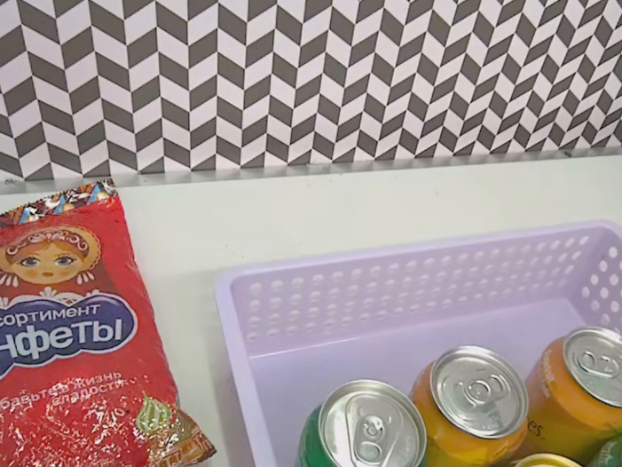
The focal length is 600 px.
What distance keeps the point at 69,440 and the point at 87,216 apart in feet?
0.611

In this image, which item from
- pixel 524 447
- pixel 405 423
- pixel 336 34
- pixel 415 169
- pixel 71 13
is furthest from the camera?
pixel 415 169

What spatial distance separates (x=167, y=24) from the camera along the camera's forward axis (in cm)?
50.9

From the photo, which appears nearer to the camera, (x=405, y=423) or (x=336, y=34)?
(x=405, y=423)

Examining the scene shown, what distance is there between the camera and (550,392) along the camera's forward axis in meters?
0.344

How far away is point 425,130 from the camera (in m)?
0.664

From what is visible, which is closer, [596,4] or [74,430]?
[74,430]

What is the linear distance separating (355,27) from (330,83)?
0.054m

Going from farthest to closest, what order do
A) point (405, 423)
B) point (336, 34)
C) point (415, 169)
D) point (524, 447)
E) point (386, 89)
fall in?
point (415, 169) → point (386, 89) → point (336, 34) → point (524, 447) → point (405, 423)

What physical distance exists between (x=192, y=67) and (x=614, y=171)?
19.94 inches

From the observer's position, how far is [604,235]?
0.507 m

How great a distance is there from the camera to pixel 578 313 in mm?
540

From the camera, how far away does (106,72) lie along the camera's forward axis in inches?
20.39

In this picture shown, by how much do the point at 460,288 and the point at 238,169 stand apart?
0.254 meters

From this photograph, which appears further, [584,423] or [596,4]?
[596,4]

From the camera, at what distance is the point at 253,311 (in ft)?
1.394

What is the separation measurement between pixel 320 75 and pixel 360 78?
4.3 cm

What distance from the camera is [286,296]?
1.406 ft

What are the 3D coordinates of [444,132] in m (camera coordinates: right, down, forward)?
(0.152, -0.103, 0.677)

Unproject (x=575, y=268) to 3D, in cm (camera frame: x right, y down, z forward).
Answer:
(23.8, 3.1, 53.1)

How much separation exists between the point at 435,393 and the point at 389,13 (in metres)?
0.368

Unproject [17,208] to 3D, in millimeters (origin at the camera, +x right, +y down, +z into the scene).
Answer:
(-234, -16, 483)

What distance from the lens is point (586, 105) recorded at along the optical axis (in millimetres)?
723
